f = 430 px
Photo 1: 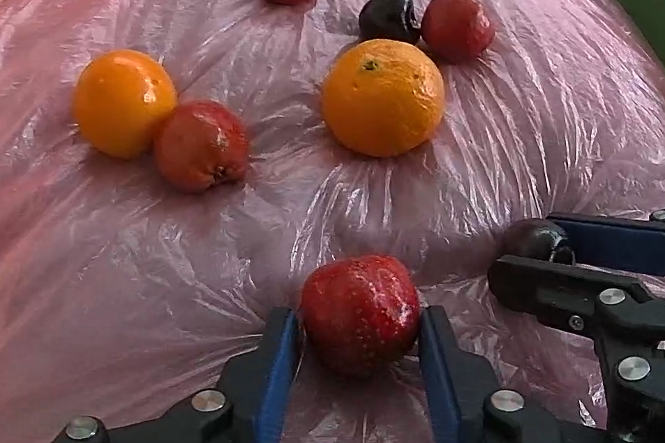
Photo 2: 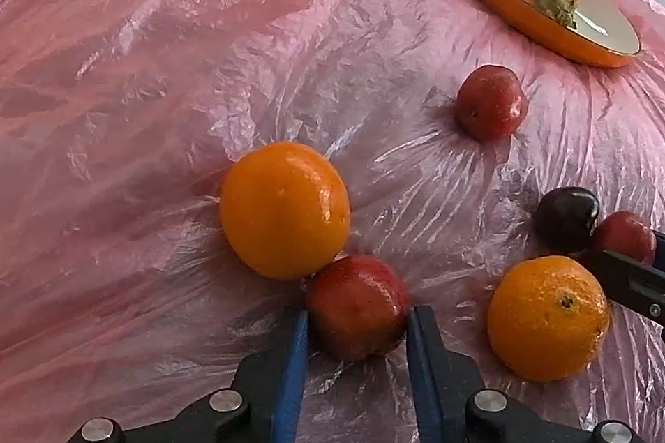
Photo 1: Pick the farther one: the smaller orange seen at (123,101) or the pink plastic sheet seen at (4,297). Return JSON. {"result": "smaller orange"}
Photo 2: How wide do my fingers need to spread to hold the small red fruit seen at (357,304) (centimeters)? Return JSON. {"result_cm": 2.8}
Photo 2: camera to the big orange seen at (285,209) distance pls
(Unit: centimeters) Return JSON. {"result_cm": 11.6}
